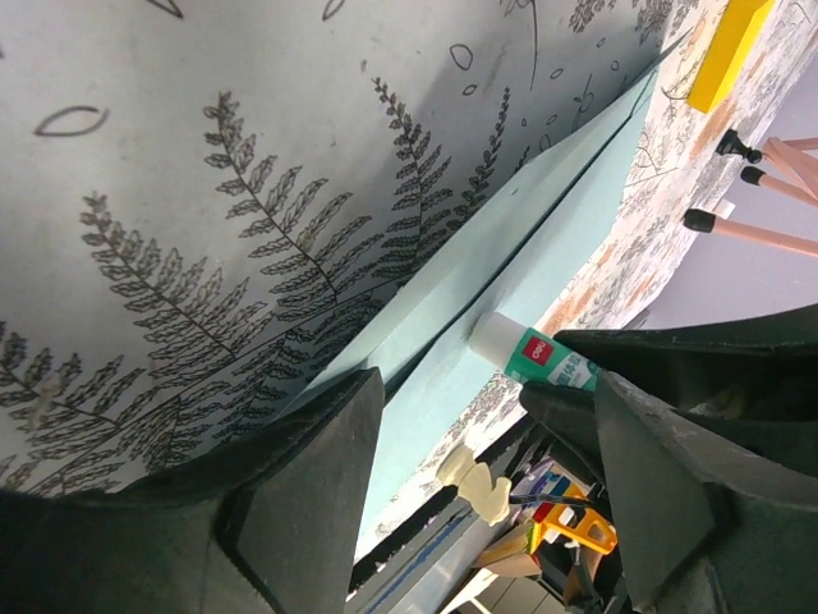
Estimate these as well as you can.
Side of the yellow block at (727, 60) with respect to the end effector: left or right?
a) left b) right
b
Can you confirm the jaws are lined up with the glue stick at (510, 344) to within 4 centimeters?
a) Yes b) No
a
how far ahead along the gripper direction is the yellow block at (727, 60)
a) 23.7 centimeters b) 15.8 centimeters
b
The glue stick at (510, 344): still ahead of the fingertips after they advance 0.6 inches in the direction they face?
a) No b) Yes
b
